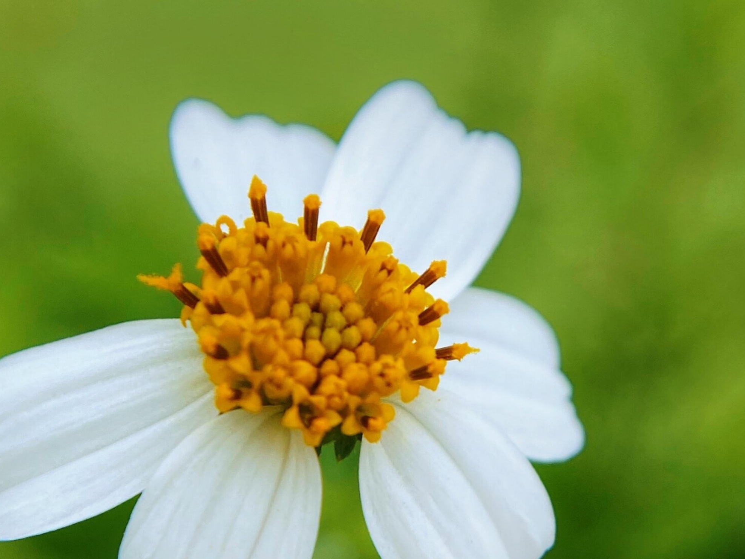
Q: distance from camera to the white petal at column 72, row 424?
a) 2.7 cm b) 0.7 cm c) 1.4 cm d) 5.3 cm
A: d
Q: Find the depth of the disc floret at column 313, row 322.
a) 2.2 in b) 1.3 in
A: a
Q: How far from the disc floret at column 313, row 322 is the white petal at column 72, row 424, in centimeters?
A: 1.1 cm.
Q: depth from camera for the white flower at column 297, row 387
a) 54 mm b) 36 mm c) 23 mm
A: a
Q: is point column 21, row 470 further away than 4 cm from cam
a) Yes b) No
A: a
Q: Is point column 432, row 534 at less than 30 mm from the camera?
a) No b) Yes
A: a
